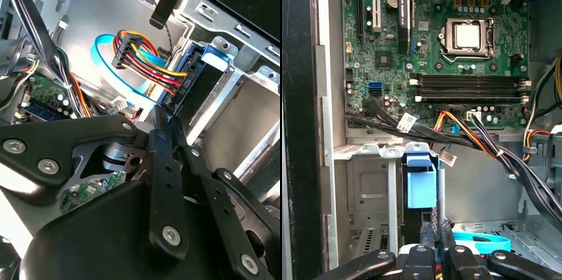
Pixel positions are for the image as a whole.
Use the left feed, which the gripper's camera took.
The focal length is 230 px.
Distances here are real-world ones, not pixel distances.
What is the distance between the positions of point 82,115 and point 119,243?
0.235 meters

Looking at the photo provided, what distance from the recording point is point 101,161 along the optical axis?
0.108 metres

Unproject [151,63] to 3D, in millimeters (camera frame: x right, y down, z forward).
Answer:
(7, -50, 149)

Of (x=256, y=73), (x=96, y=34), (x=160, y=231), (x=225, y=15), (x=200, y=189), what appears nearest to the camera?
(x=160, y=231)

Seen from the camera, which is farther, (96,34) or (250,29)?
(96,34)

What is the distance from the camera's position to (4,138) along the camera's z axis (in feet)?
0.241

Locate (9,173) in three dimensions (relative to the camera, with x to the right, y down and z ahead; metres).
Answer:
(-0.038, 0.010, 0.067)

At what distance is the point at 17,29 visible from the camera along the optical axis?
0.289m

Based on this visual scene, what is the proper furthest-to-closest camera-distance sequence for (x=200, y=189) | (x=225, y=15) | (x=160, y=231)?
(x=225, y=15)
(x=200, y=189)
(x=160, y=231)

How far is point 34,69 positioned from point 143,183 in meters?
0.263

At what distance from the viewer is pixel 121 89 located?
0.522ft

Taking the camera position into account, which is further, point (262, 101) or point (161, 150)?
point (262, 101)

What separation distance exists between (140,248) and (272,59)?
5.03 inches

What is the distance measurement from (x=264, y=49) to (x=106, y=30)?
21.5cm

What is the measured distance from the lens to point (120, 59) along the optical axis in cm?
15.6

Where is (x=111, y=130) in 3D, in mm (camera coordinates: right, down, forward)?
(-13, -4, 104)

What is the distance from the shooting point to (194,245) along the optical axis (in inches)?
2.85

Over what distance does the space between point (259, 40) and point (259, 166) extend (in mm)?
81

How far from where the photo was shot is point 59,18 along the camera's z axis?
0.234 metres

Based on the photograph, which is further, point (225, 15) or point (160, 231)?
point (225, 15)

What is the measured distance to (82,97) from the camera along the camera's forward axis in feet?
0.841

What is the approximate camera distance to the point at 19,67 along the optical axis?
26.6 cm

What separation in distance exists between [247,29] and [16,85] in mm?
290
